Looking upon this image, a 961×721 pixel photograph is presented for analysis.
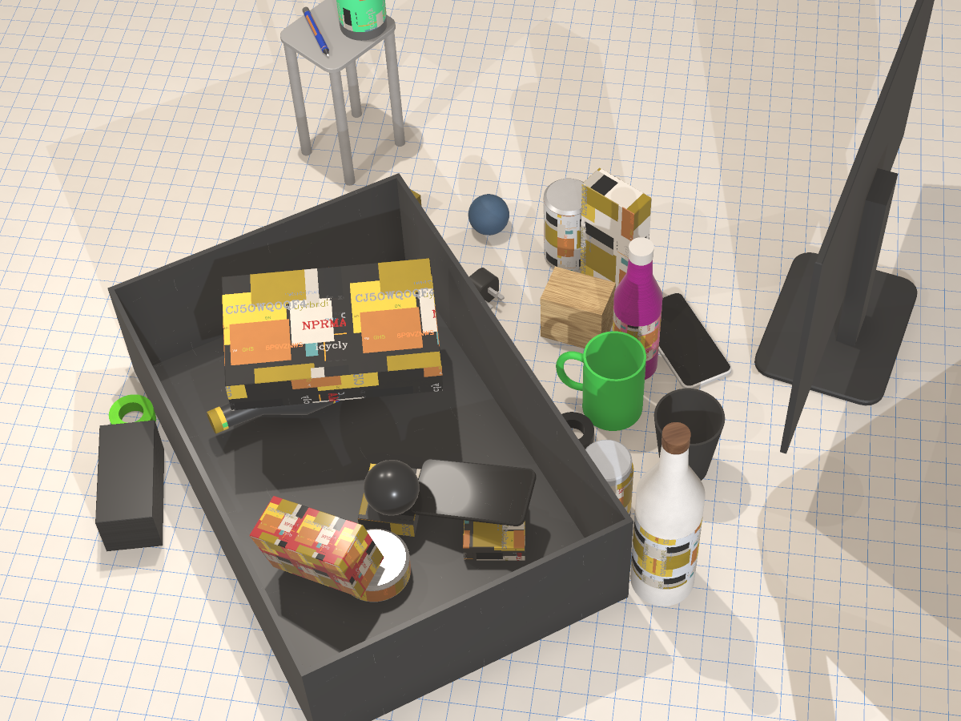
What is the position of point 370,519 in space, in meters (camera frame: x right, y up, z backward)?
(-0.133, -0.192, -2.079)

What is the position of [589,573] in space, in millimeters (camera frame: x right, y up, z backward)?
(122, -240, -1943)

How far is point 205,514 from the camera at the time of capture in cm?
212.6

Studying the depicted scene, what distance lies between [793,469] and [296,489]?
61.6 cm

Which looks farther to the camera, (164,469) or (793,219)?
(793,219)

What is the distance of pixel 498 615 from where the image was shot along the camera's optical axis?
6.277ft

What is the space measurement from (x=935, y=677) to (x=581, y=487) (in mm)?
456

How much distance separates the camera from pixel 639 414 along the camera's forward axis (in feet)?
7.171

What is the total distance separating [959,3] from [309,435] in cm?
123.1

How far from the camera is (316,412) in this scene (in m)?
2.211

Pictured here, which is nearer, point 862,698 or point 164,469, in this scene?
point 862,698

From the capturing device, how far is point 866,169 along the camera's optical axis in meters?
1.928

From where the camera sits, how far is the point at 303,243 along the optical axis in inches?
87.89

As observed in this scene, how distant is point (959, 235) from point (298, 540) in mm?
1017

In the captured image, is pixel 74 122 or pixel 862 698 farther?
pixel 74 122

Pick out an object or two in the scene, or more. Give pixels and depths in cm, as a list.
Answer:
- box (130, 485): 207.7 cm
- bottle (640, 302): 210.8 cm

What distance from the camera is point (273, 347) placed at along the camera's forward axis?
6.824 ft

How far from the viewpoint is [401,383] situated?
2.089 m
